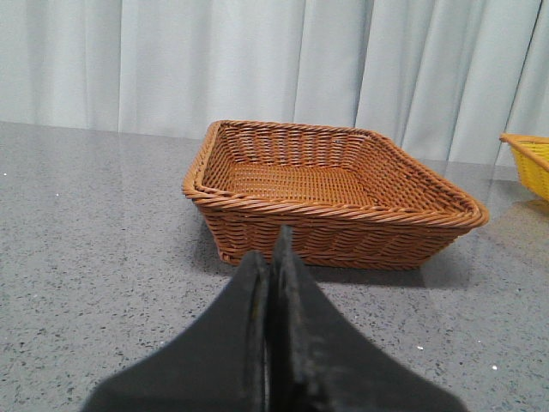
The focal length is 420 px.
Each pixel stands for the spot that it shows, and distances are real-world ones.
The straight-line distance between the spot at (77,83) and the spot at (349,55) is 48 cm.
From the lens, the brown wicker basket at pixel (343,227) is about 31 cm away.
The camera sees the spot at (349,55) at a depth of 75 cm.
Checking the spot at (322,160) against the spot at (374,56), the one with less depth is the spot at (322,160).
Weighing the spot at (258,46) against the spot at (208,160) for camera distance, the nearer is the spot at (208,160).
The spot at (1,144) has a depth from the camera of 64 cm.
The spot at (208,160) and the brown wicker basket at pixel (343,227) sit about 16 cm from each other.
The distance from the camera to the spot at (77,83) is 75 cm.
